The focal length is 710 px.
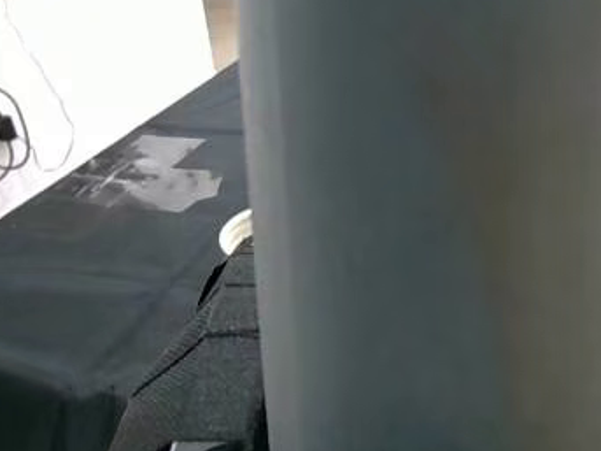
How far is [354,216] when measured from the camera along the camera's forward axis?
5.8 cm

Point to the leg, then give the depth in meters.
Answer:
(503,146), 0.053 meters

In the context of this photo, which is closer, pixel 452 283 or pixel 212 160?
pixel 452 283

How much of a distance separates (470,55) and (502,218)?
13mm

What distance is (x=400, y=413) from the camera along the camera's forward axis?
0.059 meters

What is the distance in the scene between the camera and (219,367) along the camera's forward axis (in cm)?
7.1

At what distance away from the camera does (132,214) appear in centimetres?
51.5

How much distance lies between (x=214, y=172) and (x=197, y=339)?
49.0 centimetres

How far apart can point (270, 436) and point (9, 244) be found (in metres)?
0.472

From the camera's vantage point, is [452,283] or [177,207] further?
[177,207]

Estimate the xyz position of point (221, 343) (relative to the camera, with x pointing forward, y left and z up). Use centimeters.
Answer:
(7.4, 0.8, -1.2)

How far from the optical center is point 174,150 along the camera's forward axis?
61.0cm

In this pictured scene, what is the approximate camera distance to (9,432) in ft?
1.248

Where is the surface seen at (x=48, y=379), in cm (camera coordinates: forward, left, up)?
(37.0, 12.1, -7.4)

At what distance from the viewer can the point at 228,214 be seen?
49.6 cm

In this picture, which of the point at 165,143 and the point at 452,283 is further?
the point at 165,143

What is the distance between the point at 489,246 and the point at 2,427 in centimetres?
37.7

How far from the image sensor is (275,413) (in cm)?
6.4
